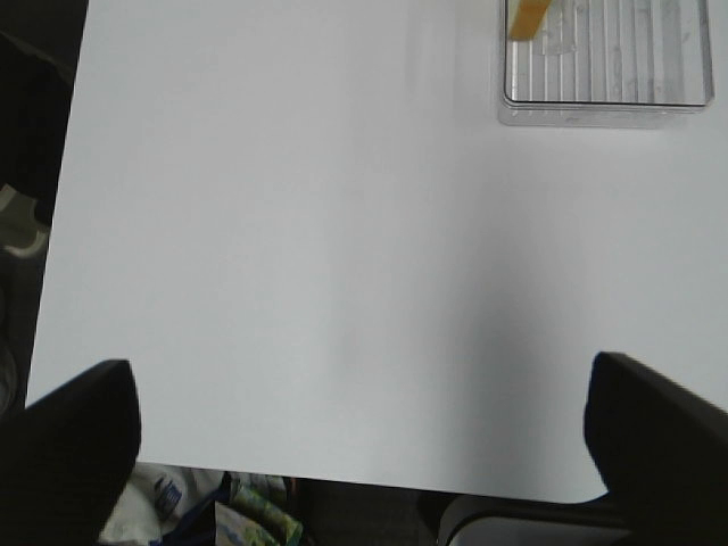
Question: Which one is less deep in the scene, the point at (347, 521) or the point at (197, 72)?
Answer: I'd say the point at (197, 72).

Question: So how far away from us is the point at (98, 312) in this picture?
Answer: Depth: 41.4 centimetres.

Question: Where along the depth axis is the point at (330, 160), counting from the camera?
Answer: It's roughly 41.9 centimetres from the lens.

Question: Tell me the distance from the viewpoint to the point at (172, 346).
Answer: Approximately 40.6 centimetres.

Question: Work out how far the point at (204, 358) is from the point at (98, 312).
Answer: Looks like 8.7 centimetres.

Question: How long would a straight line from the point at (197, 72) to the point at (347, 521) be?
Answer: ~87.2 centimetres

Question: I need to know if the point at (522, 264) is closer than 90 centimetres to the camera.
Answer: yep

